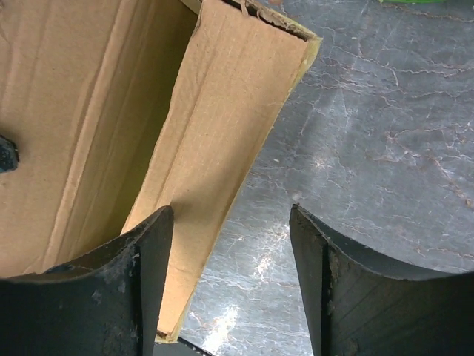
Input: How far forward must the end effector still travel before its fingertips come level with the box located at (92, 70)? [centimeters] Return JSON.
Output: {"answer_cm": 3.4}
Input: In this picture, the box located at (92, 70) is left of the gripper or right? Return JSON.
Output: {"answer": "left"}
